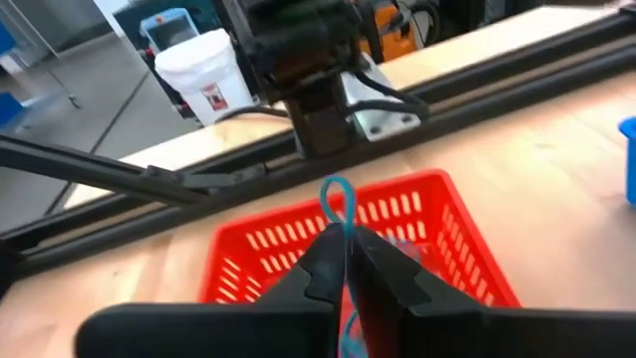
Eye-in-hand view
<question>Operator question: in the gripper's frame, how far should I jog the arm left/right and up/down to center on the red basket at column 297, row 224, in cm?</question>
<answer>It's 2.5 centimetres left and 4.9 centimetres down in the gripper's frame.</answer>
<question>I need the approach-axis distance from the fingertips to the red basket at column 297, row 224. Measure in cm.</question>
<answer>I'd say 9.9 centimetres.</answer>
